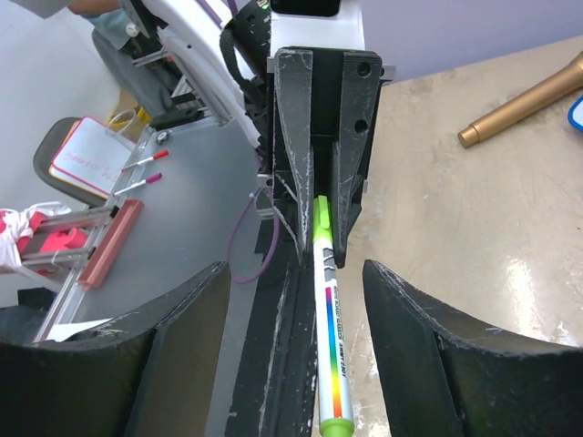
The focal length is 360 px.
In this image, how far are the gripper's fingertips from the marker at column 337, row 421?

6 cm

